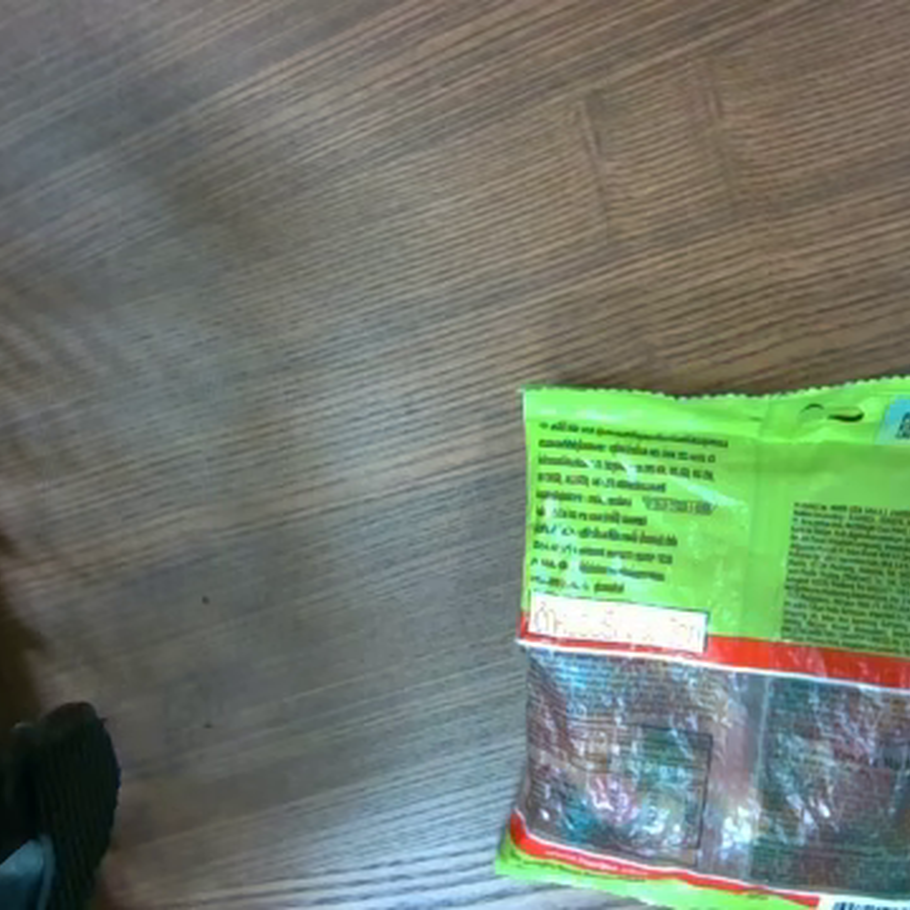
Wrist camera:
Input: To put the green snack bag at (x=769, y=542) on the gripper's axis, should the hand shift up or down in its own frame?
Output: down
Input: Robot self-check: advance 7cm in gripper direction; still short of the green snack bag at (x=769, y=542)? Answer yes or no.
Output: yes
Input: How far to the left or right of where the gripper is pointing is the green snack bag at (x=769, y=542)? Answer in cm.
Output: right by 6.5cm
